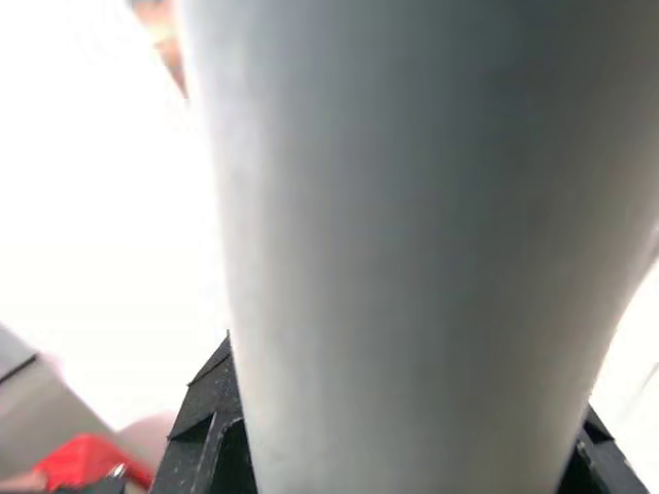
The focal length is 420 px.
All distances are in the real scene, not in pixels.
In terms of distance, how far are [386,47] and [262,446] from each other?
0.057 metres

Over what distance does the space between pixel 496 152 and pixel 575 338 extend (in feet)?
0.088

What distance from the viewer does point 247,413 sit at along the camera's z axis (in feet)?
0.210

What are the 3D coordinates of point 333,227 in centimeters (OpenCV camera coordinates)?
(0.0, -0.2, 4.8)

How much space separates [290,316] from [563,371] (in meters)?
0.037

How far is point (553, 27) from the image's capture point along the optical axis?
0.041 m

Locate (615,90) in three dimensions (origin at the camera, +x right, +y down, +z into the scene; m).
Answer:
(0.029, -0.016, 0.043)

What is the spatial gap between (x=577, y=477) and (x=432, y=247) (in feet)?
0.157

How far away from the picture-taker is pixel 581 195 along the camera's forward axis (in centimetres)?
4.5

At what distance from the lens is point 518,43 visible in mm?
42

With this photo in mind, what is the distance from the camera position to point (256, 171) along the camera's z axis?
0.049 meters

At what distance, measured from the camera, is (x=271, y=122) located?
0.047 m

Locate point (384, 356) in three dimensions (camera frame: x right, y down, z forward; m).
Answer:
(0.007, 0.014, 0.052)

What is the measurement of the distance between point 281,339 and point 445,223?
0.087 feet

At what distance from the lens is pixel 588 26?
1.64 inches

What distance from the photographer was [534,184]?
44 mm

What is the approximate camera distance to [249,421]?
6.4cm
